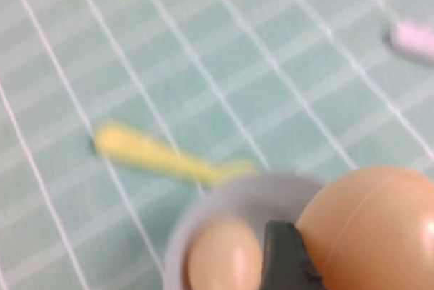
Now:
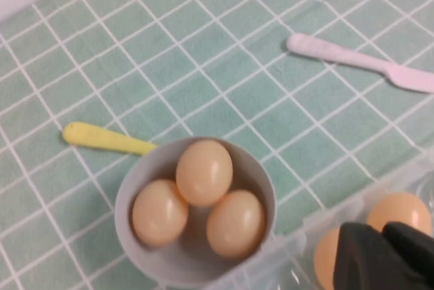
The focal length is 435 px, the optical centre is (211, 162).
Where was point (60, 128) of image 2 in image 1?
[91, 132]
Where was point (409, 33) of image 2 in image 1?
out of view
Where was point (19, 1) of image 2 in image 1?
out of view
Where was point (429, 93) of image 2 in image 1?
out of view
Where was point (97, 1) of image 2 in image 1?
out of view
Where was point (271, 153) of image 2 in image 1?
hidden
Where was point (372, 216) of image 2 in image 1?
out of view
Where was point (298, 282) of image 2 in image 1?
out of view
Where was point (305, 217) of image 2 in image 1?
hidden
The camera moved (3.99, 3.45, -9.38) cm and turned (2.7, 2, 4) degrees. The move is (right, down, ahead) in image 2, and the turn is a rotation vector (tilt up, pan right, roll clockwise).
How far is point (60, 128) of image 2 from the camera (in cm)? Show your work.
In image 1: (91, 132)
Lens distortion: small
With the camera's turn undone = (91, 132) rotated by (-2.7, -2, -4) degrees = (74, 161)
Disparity in y = 161 − 128 = 33 px
Pixels from centre = 161 − 162 = -1 px
Depth = (focal length × move down − pixels from centre × move ahead) / disparity = (435 × 3.45 − (-1) × (-9.38)) / 33 = (1500.75 − 9.38) / 33 = 1491.37 / 33 = 45.2 cm
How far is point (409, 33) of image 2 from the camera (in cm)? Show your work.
In image 1: out of view, so can't triangulate
Depth by eye ≈ 43.9 cm
